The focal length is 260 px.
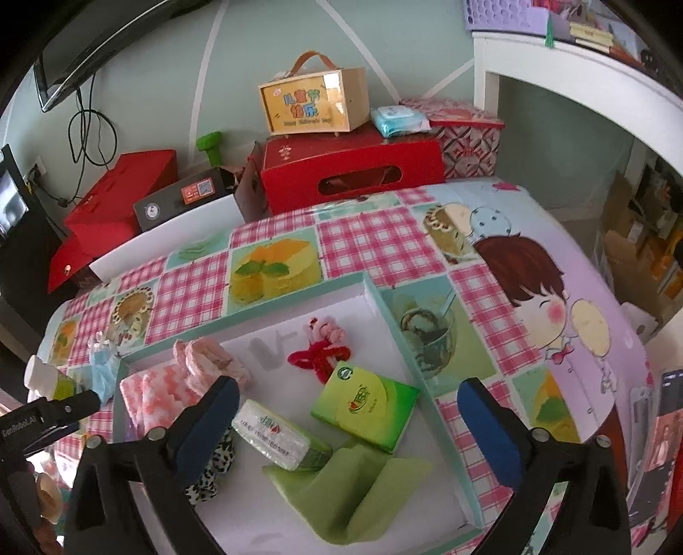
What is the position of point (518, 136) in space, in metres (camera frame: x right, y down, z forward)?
(0.566, -0.541, 0.597)

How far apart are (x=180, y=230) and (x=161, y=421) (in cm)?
34.8

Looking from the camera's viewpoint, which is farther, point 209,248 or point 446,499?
point 209,248

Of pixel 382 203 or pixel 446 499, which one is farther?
pixel 382 203

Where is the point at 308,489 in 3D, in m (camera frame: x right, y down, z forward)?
(-0.019, 0.096, 0.109)

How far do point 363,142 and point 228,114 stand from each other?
37.5cm

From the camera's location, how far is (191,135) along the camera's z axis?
492 millimetres

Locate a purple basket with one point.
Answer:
(503, 15)

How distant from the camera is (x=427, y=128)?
394mm

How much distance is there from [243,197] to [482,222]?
37.9cm

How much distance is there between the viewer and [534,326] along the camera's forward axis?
0.201m

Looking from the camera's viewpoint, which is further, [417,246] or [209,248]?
[209,248]

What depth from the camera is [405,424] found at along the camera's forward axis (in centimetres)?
15.4

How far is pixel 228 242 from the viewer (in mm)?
338

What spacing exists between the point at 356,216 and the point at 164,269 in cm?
29.8

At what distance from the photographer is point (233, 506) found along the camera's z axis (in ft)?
0.477

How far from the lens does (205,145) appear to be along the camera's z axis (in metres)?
0.479

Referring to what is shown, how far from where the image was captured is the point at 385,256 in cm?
28.4
